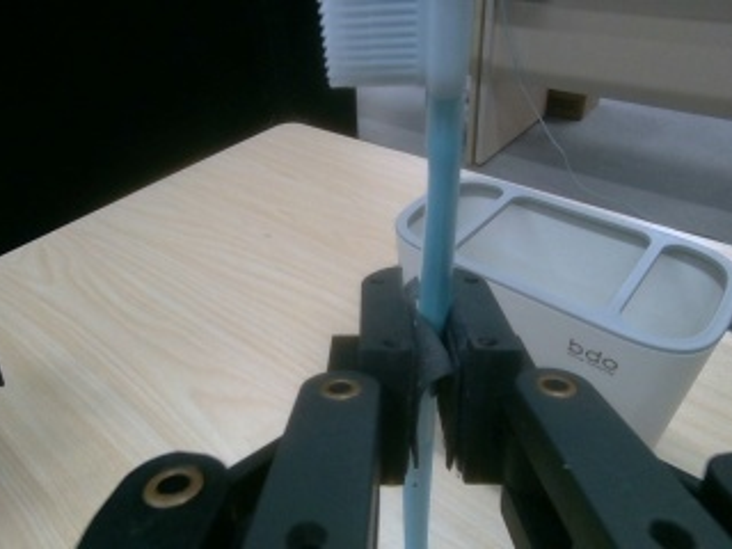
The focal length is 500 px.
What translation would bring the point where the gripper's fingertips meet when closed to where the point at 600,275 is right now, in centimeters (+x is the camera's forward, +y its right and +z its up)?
(14.3, 11.1, 0.6)

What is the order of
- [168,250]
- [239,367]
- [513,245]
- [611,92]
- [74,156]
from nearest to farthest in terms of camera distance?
[513,245] → [239,367] → [168,250] → [74,156] → [611,92]

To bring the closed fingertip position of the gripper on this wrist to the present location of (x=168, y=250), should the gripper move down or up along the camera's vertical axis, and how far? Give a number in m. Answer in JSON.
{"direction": "up", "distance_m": 0.028}

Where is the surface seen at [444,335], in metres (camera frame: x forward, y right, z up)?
(0.091, 0.015, -0.011)

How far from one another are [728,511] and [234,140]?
144.8 cm

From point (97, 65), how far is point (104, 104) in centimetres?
7.7

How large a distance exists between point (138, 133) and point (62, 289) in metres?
0.837

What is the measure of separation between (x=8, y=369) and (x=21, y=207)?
0.791 meters

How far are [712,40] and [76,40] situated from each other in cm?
135.6

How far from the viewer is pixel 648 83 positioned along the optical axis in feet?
4.029

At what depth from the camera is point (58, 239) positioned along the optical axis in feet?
1.567

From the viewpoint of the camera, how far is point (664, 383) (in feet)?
0.617

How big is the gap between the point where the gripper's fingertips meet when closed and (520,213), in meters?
0.181

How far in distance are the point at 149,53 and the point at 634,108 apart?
6.335 ft

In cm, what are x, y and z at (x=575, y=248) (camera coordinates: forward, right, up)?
(26.2, 11.2, 1.4)

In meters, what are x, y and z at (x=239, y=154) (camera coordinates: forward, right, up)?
(0.588, -0.149, 0.141)

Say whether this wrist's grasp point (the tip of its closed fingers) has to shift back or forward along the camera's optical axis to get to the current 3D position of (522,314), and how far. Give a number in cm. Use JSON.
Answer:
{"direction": "forward", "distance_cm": 9.8}

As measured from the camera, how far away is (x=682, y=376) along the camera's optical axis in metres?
0.186

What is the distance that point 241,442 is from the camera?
290 mm

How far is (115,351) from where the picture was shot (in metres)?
0.356

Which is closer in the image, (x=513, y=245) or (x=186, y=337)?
(x=513, y=245)

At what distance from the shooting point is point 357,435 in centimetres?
5.9

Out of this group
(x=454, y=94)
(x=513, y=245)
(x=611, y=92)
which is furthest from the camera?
(x=611, y=92)

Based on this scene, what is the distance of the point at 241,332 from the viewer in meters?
0.361

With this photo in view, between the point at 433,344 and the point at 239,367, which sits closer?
the point at 433,344

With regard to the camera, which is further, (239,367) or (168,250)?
(168,250)

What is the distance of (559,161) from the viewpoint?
5.942 feet
